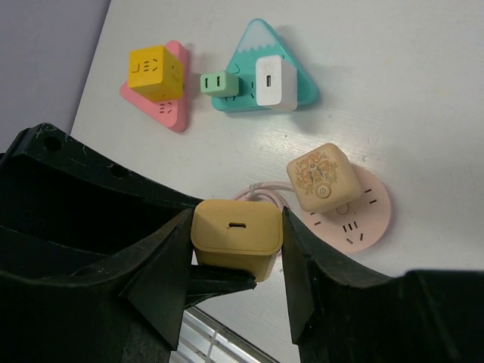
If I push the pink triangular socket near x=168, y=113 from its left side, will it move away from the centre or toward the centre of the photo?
toward the centre
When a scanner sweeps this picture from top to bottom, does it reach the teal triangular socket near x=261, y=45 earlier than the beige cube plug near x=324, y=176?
yes
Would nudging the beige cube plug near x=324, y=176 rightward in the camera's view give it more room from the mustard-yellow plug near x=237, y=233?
yes
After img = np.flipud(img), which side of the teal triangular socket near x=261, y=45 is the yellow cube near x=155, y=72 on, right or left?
left
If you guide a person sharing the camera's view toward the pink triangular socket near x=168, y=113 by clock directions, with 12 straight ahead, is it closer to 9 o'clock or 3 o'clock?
9 o'clock
